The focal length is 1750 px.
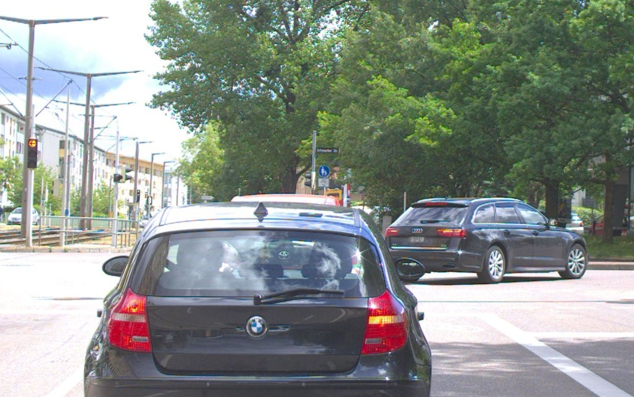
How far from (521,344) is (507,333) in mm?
1308

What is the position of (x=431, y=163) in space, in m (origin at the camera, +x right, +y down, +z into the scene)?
(4.32, -1.30, 66.19)

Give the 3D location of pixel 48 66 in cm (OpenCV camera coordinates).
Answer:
(-1190, -581, 7785)

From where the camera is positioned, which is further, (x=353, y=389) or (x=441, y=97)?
(x=441, y=97)

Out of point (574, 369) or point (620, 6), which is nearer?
point (574, 369)

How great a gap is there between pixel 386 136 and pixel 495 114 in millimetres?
7912

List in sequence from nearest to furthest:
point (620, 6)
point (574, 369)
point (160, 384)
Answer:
point (160, 384)
point (574, 369)
point (620, 6)

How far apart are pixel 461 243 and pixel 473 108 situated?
32.1 meters

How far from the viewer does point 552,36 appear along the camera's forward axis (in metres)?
53.3

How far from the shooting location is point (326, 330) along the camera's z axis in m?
7.89

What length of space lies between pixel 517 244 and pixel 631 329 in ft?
34.0

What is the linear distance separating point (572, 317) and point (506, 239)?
8.34 meters

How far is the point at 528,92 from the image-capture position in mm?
57175

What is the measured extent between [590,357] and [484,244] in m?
12.8

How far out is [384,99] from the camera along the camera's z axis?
219 ft

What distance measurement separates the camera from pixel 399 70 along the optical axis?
68215mm

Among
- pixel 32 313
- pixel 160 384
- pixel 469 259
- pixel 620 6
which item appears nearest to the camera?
pixel 160 384

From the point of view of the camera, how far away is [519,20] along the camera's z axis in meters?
62.1

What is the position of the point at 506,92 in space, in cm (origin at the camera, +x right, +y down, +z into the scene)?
(630, -349, 5829)

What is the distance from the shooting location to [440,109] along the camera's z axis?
196 ft

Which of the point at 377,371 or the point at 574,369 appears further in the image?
the point at 574,369

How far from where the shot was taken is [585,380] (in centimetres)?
1410

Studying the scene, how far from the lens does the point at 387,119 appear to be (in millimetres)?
64606
